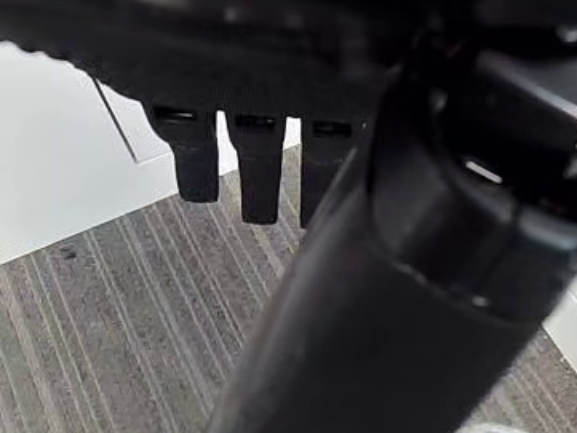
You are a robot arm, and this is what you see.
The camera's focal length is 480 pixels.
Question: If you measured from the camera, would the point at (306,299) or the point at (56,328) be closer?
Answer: point at (306,299)

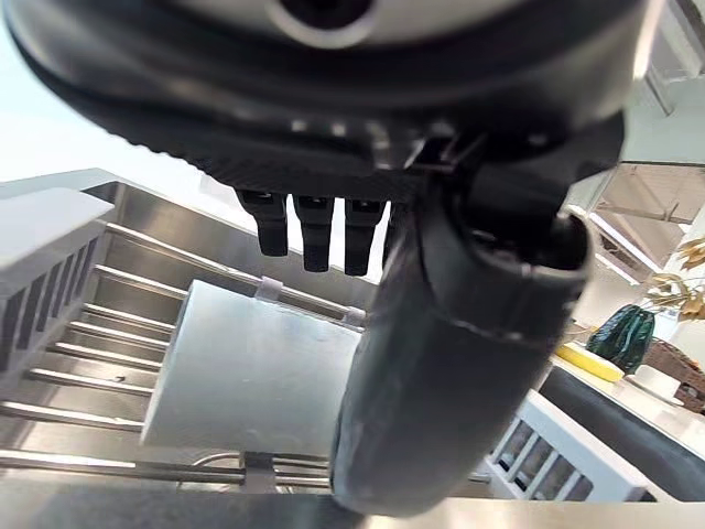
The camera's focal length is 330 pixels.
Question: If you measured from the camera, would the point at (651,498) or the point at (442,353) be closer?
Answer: point at (442,353)

